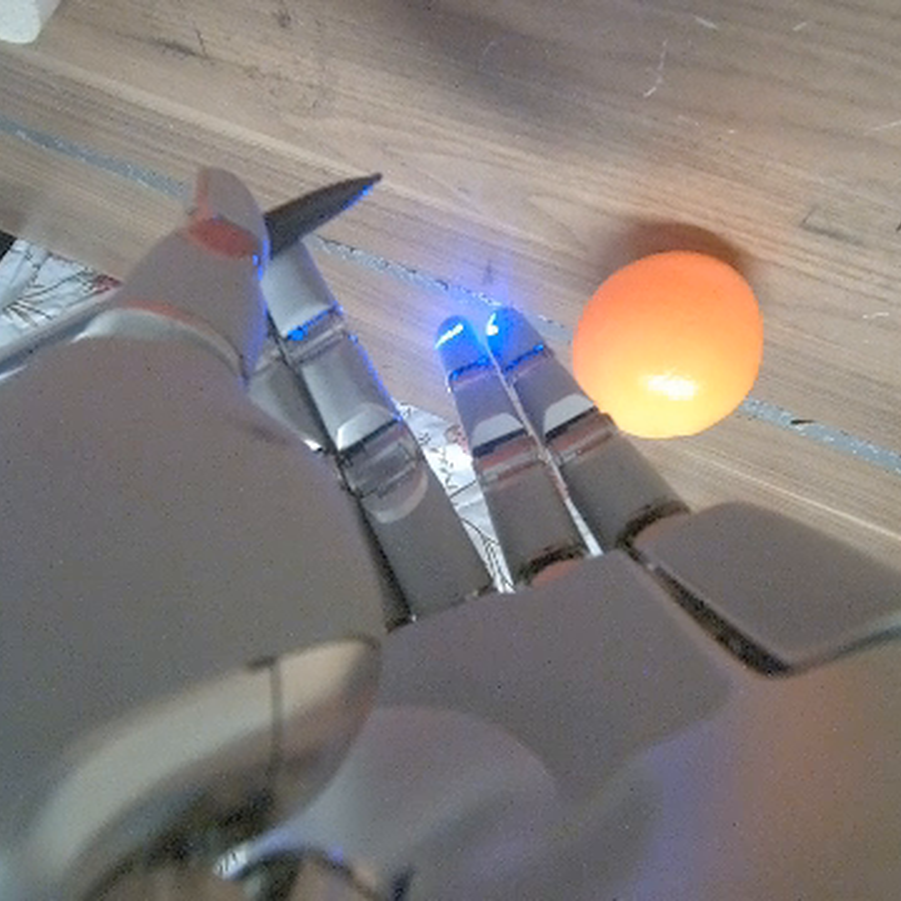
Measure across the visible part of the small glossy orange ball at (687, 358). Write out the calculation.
True size ≈ 7.0 cm
Edge pixels: (609, 280), (736, 407)
Size in pixels = √((736 − 609)² + (407 − 280)²) = 180 px
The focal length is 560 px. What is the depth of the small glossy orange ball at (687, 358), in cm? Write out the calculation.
Distance from the camera = focal length × true size / size in pixels = 560 × 7.0 / 180 = 21.8 cm
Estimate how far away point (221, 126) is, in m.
0.309
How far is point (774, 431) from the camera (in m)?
0.344
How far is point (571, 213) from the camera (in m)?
0.253
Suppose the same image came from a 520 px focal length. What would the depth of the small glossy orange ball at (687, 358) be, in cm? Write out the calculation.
Distance from the camera = focal length × true size / size in pixels = 520 × 7.0 / 180 = 20.2 cm
